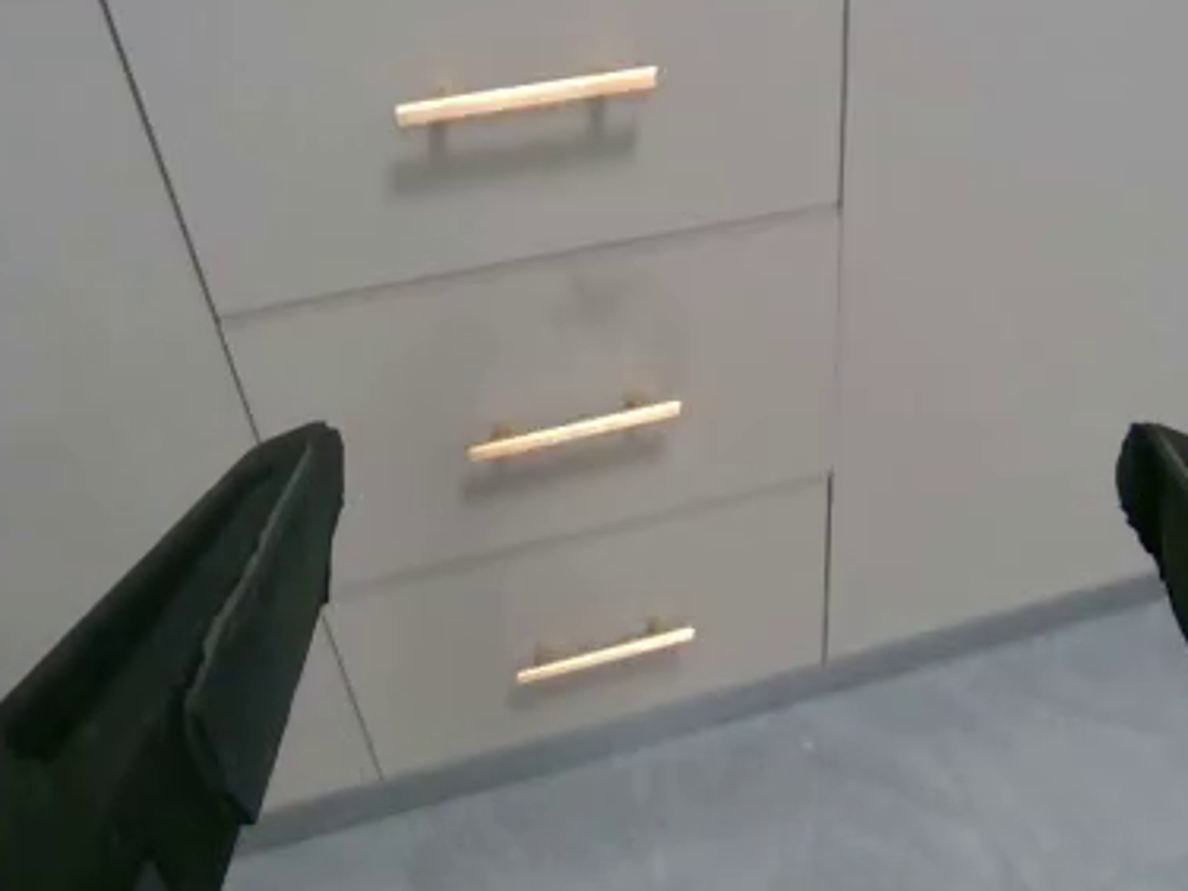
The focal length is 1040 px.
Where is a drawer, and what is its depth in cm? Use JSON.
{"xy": [304, 17], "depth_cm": 52.2}
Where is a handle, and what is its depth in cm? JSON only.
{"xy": [614, 83], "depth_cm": 57.8}
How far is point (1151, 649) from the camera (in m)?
1.040
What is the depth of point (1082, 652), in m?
1.040
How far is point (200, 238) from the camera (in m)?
0.569
